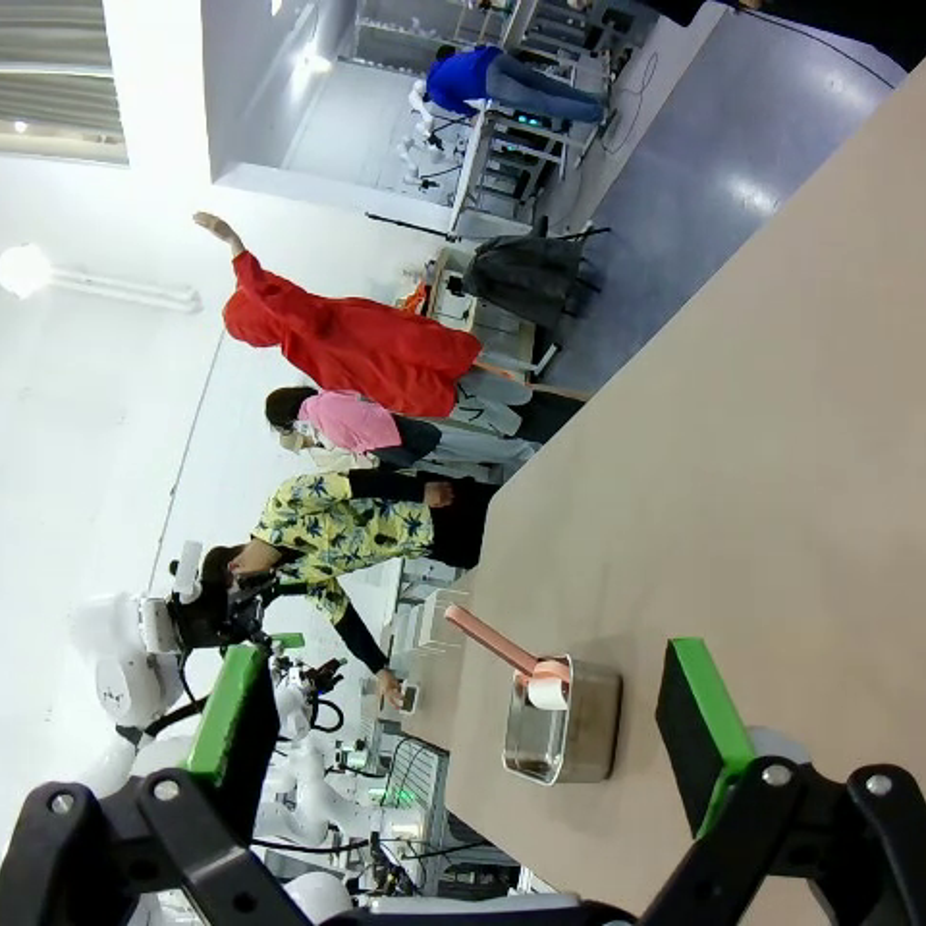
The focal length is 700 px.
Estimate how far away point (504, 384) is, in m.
2.52
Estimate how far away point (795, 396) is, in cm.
46.8
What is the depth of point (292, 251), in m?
4.09
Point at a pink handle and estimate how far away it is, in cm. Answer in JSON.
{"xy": [512, 654], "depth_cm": 67.8}
